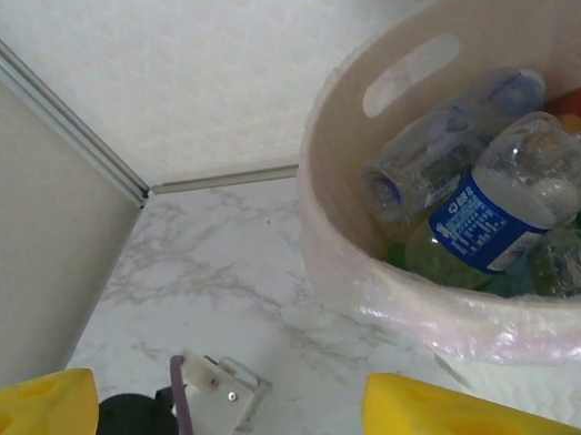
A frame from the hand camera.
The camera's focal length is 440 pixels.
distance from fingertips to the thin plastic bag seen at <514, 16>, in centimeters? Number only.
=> 36.2
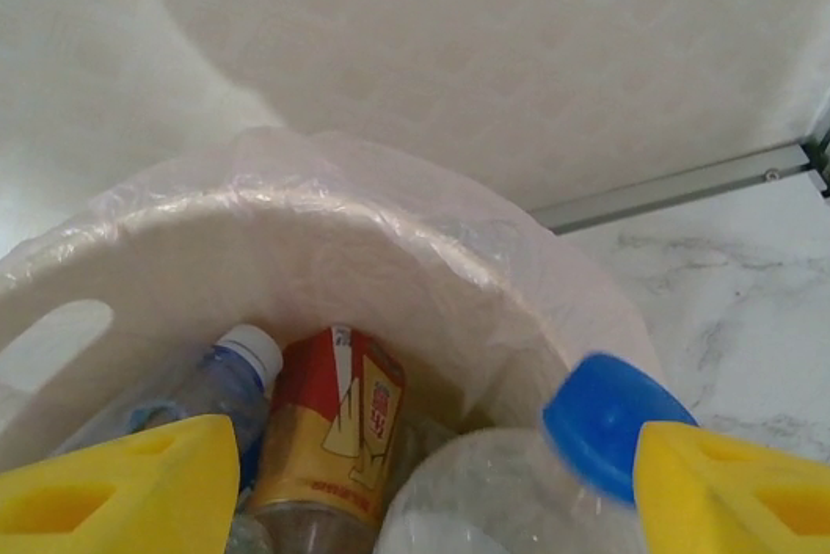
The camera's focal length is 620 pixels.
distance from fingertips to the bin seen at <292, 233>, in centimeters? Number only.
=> 15.7
